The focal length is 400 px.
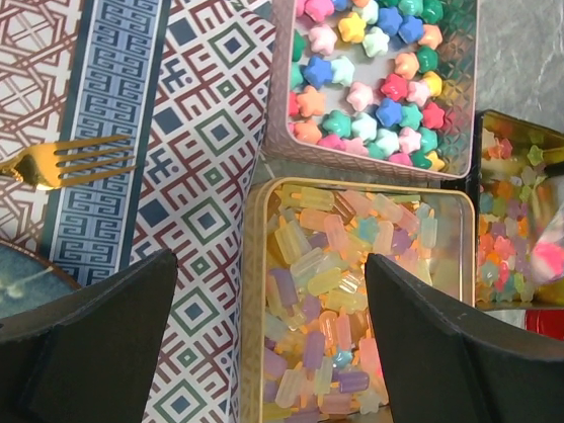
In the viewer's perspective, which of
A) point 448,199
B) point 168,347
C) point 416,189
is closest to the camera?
point 168,347

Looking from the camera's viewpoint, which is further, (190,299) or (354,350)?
(354,350)

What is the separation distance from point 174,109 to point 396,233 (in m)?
0.196

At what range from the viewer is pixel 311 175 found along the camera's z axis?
30.5cm

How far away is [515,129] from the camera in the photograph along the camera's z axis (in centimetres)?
36.4

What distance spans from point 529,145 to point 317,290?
28.6 centimetres

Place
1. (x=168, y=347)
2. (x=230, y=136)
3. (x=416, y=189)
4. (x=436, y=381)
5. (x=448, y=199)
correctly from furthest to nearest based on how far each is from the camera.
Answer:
1. (x=448, y=199)
2. (x=416, y=189)
3. (x=230, y=136)
4. (x=168, y=347)
5. (x=436, y=381)

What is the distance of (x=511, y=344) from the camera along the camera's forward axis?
0.066 metres

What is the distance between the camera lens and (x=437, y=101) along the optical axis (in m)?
0.359

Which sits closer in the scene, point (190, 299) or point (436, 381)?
point (436, 381)

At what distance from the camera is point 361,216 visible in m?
0.310

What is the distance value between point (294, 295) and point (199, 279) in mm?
68

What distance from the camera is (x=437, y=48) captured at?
14.37 inches

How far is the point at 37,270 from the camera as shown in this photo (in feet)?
0.681

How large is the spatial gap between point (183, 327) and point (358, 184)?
6.08 inches

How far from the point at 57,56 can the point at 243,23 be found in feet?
0.407

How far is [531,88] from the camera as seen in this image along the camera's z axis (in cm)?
43.9

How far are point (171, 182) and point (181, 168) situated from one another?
0.039 ft

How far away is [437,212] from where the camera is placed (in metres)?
0.339

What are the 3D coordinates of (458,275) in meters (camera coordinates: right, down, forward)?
(0.147, 0.054, 0.327)

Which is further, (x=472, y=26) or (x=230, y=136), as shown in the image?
(x=472, y=26)

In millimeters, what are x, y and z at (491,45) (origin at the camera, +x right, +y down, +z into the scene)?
(220, -175, 412)

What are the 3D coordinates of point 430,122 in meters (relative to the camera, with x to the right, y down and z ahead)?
(0.130, -0.077, 0.345)
